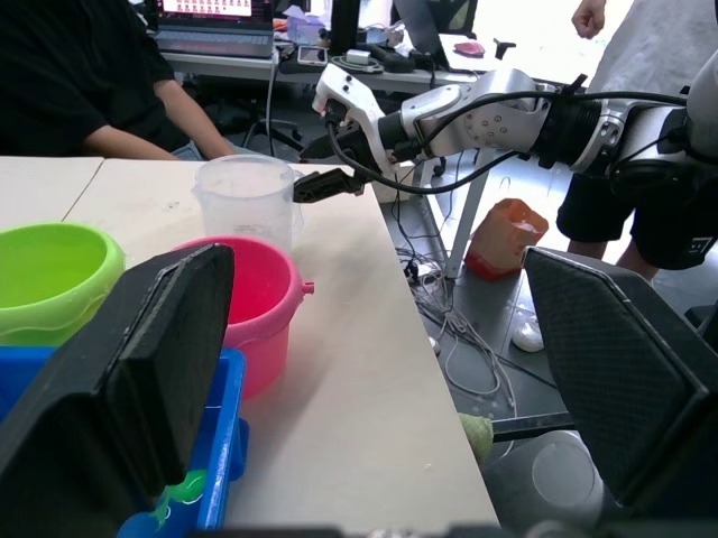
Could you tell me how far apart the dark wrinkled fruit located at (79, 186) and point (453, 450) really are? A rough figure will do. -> no dark wrinkled fruit in view
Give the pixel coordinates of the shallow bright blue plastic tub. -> (219, 450)
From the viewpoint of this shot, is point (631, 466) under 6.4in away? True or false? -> true
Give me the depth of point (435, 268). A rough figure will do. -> approx. 60in
